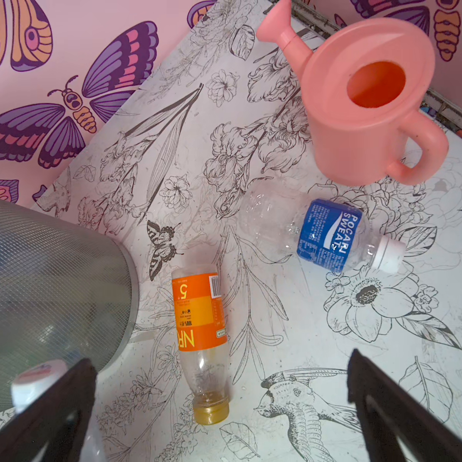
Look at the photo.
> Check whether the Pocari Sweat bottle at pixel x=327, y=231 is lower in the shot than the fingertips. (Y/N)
N
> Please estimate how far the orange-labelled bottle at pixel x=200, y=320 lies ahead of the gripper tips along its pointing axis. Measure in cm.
about 15.4 cm
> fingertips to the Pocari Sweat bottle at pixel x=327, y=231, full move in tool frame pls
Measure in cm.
right by 10.0 cm; down by 2.8 cm; forward by 16.0 cm
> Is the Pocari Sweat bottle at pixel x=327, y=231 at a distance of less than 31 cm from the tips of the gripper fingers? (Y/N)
Y
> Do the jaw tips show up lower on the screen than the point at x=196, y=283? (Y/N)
Y
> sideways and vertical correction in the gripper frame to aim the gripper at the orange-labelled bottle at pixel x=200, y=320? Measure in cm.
left by 2.5 cm; down by 12.9 cm
